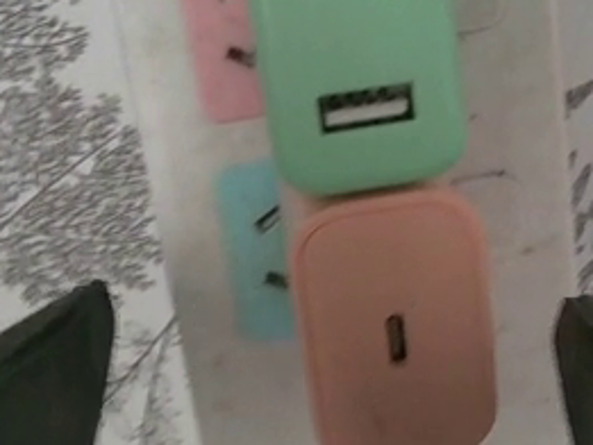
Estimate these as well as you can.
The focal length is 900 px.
Judging by eye, the point at column 53, row 32 is 18.2 cm from the camera.
From where the picture was taken, the point at column 89, row 12 is about 18.2 cm away.
Of the point at column 555, row 280 and the point at column 78, row 396, the one sitting further away is the point at column 555, row 280.
Of the point at column 535, row 191 and the point at column 110, row 132, the more distant from the viewpoint is the point at column 110, row 132.
From the viewpoint of this photo, the point at column 89, row 371 is 13.8 cm away.
